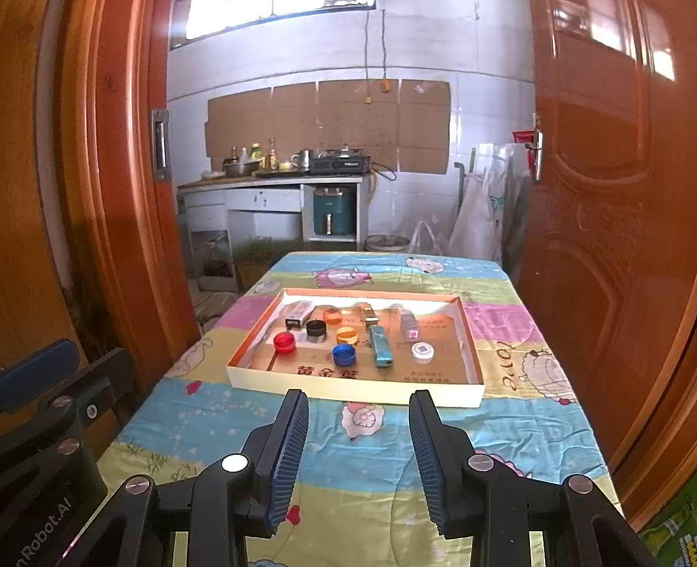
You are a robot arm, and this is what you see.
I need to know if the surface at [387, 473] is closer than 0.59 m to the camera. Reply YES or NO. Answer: YES
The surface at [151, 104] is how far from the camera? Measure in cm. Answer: ~33.7 cm
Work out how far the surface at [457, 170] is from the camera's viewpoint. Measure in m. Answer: ~2.114 m
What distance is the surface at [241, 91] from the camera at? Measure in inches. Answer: ~84.2 in
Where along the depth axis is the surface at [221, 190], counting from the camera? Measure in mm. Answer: ~1923 mm
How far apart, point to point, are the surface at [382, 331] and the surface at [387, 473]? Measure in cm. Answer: ~22.3 cm
